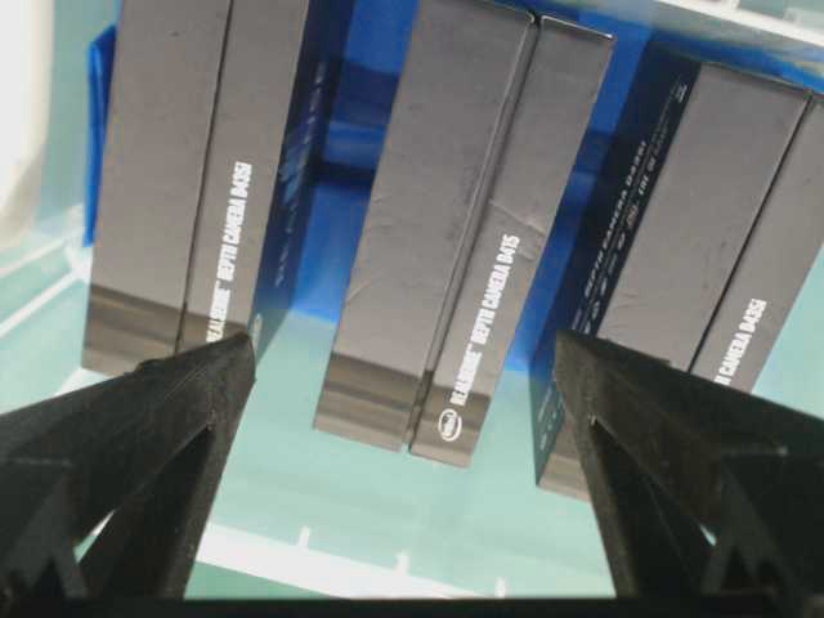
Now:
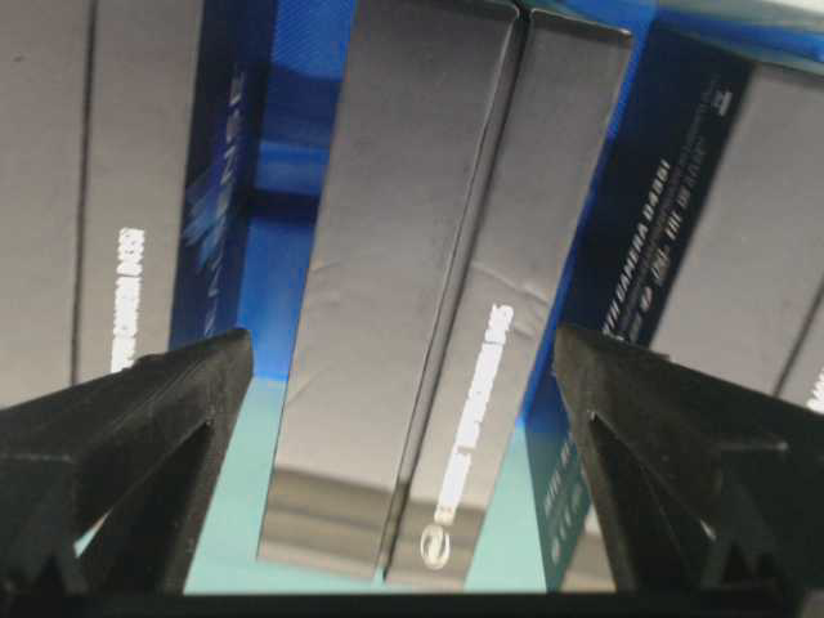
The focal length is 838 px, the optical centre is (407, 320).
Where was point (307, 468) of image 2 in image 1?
[356, 356]
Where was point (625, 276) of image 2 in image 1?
[609, 230]
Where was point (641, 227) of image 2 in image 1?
[623, 192]
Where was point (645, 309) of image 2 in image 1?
[620, 249]
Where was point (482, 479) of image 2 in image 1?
[489, 371]
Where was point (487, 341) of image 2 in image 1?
[498, 262]
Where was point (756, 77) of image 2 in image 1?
[702, 74]
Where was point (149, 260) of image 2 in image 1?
[254, 187]
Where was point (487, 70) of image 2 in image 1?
[508, 58]
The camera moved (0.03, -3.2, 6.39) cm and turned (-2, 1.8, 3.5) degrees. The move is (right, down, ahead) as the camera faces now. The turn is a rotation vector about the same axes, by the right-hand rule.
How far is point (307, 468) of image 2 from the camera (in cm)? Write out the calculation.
In image 1: (356, 356)
Lens distortion: small
With the camera's turn undone = (356, 356) rotated by (2, -1.8, -3.5) degrees = (331, 331)
Shift in y = 331 − 468 = -137 px
Pixels from centre = 331 − 320 = 11 px
Depth = (focal length × move down − pixels from centre × move ahead) ÷ shift = (838 × (-3.2) − 11 × 6.39) ÷ (-137) = (-2681.6 − 70.29) ÷ (-137) = -2751.89 ÷ (-137) = 20.1 cm
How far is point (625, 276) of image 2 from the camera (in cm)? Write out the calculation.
In image 1: (609, 230)
Lens distortion: small
With the camera's turn undone = (609, 230) rotated by (2, -1.8, -3.5) degrees = (575, 190)
Shift in y = 190 − 276 = -86 px
Pixels from centre = 190 − 320 = -130 px
Depth = (focal length × move down − pixels from centre × move ahead) ÷ shift = (838 × (-3.2) − (-130) × 6.39) ÷ (-86) = (-2681.6 − (-830.7)) ÷ (-86) = -1850.9 ÷ (-86) = 21.5 cm
